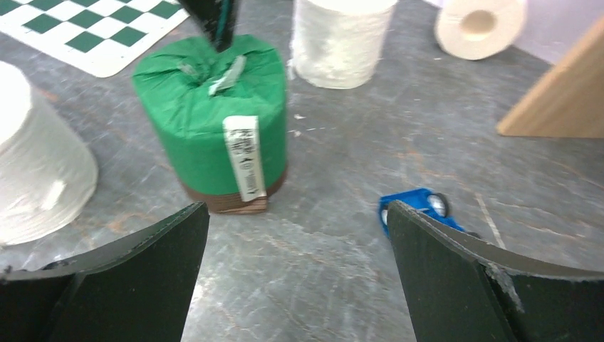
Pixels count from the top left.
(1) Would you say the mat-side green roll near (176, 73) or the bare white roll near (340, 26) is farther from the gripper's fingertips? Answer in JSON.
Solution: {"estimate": "bare white roll"}
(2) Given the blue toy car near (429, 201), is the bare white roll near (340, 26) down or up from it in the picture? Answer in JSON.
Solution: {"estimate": "up"}
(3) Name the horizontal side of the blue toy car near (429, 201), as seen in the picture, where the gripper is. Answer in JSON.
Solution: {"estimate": "left"}
